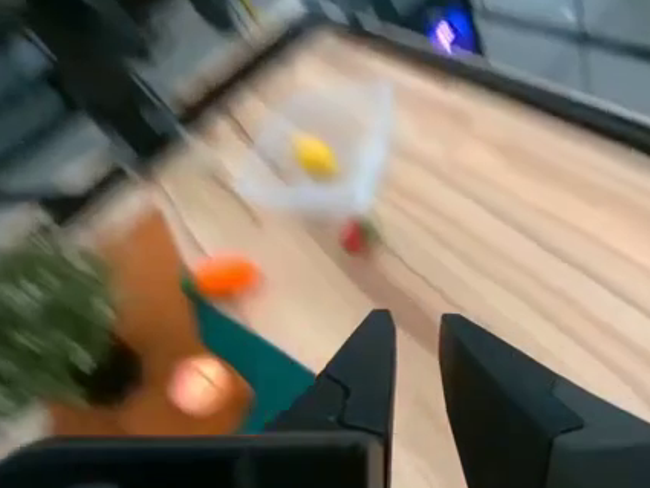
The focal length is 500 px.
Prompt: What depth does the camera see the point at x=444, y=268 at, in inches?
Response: 18.2 in

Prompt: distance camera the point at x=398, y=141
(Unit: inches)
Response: 23.8 in

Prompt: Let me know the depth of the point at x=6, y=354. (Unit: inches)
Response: 16.0 in

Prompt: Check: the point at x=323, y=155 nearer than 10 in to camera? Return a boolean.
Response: false

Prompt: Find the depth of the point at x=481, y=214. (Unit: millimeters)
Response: 482 mm

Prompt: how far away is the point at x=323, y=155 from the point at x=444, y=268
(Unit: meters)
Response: 0.232 m

